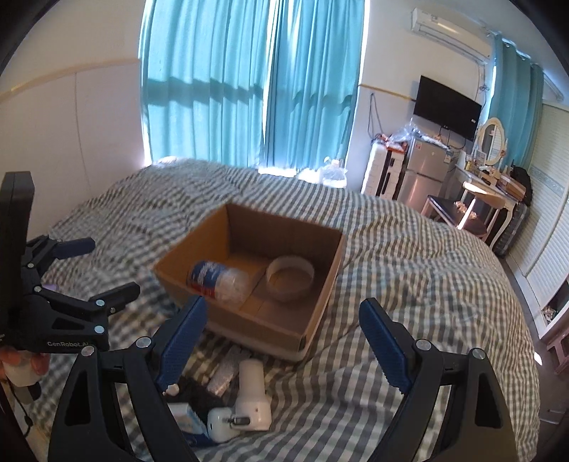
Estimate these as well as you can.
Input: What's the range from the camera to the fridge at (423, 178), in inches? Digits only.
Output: 64
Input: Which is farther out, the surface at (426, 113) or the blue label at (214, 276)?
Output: surface at (426, 113)
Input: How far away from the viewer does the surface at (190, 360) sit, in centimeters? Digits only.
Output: 24
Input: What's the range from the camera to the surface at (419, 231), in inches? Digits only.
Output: 21
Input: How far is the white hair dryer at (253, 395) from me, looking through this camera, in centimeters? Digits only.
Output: 21
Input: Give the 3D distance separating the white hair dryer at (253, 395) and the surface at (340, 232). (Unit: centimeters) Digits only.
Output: 26
